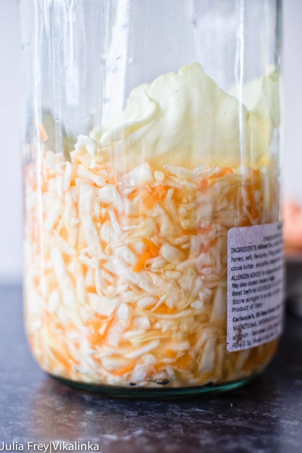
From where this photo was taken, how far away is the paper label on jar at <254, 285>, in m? 0.306
